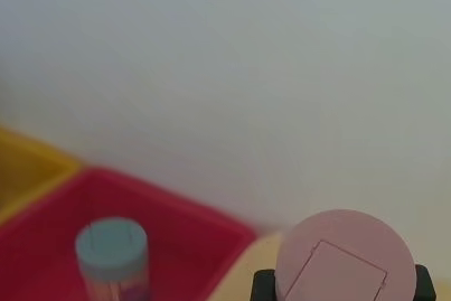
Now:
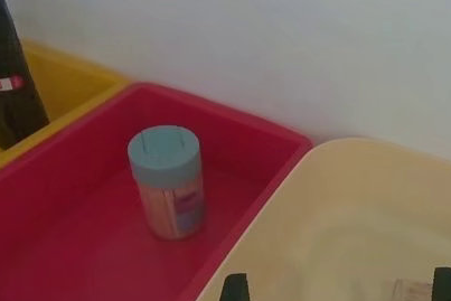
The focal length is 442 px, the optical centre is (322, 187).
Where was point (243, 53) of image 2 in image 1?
[194, 149]
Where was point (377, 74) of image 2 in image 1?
[316, 177]
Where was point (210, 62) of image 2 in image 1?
[163, 154]
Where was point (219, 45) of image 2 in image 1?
[172, 140]
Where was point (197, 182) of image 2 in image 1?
[143, 275]
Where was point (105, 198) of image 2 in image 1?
[50, 283]
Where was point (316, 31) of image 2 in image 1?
[261, 137]
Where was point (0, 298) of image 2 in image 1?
out of view
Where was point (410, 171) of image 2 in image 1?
hidden
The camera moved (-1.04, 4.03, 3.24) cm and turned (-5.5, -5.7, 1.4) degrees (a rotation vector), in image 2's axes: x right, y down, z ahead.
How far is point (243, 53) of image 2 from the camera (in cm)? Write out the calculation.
Match in image 1: (194, 149)
Lens distortion: small
Corrected for the turn = (194, 149) rotated by (5.5, 5.7, -1.4) degrees = (238, 110)
Shift in y = 110 - 53 = 57 px
Pixels from centre = 110 - 187 = -77 px
Depth = (focal length × move down - pixels from centre × move ahead) / shift = (442 × 4.03 - (-77) × 3.24) / 57 = (1781.26 - (-249.48)) / 57 = 2030.74 / 57 = 35.6 cm
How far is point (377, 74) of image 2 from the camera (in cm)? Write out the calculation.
Match in image 1: (316, 177)
Lens distortion: small
Corrected for the turn = (316, 177) rotated by (5.5, 5.7, -1.4) degrees = (359, 134)
Shift in y = 134 - 74 = 60 px
Pixels from centre = 134 - 187 = -53 px
Depth = (focal length × move down - pixels from centre × move ahead) / shift = (442 × 4.03 - (-53) × 3.24) / 60 = (1781.26 - (-171.72)) / 60 = 1952.98 / 60 = 32.5 cm
